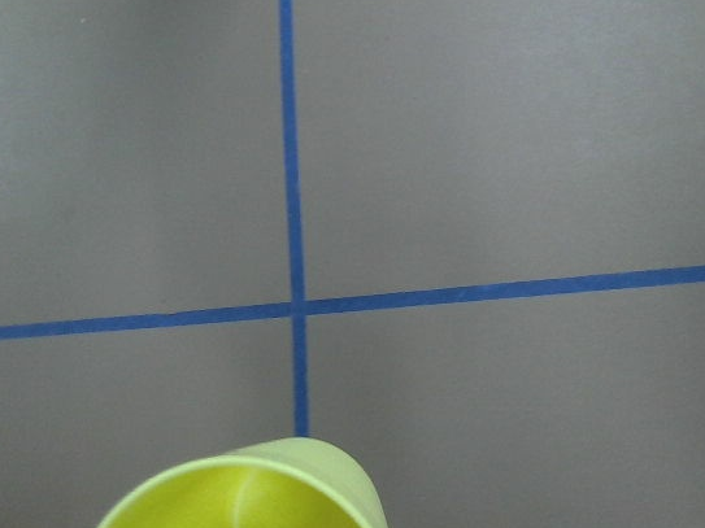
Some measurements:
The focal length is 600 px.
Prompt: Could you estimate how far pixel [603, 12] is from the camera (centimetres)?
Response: Pixel [603, 12] is at a depth of 40.2 centimetres.

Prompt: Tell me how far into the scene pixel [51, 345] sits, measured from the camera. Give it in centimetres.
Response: Pixel [51, 345] has a depth from the camera of 43.8 centimetres.

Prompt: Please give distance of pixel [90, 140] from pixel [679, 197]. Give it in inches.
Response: The actual distance between pixel [90, 140] and pixel [679, 197] is close to 16.5 inches.

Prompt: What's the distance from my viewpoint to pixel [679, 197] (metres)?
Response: Looking through the camera, pixel [679, 197] is about 0.374 metres away.

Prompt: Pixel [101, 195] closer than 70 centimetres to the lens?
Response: Yep

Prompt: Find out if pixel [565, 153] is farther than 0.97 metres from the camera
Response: Nope

